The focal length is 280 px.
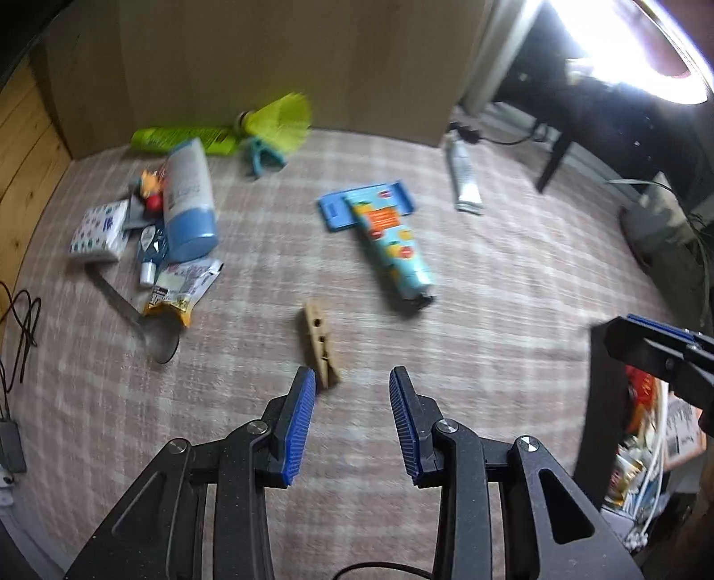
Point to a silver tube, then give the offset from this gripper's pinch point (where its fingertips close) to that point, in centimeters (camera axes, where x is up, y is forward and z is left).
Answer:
(464,179), offset (16.7, 13.4, -12.0)

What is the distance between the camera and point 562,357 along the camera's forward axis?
215mm

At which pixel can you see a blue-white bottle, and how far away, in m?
(188, 205), 0.183 m

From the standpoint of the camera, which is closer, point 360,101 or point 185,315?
point 185,315

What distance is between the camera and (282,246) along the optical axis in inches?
8.48

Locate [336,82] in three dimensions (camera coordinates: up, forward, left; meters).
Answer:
(0.210, 0.205, 0.018)

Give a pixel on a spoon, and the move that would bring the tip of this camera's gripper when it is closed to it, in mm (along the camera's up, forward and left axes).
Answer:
(161,338), offset (4, 47, 153)

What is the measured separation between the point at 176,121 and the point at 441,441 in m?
0.358

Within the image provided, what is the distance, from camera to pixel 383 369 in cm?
19.4

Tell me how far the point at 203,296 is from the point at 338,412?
0.446 feet

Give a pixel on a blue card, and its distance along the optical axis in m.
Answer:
(335, 210), 0.226 m

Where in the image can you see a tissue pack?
(101, 230)

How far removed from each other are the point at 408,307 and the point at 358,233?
7.4 centimetres

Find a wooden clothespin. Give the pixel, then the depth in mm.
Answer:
(320, 344), 183 mm

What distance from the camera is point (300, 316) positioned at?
199 millimetres

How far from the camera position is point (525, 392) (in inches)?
7.85

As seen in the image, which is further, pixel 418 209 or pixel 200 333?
pixel 418 209

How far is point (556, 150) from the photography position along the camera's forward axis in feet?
0.739

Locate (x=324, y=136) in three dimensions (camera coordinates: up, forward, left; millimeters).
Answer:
(179, 263, 34)

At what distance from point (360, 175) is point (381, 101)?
0.284 ft

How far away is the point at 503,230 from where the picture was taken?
0.251m

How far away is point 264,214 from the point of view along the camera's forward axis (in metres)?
0.223

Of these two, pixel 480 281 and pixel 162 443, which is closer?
pixel 162 443
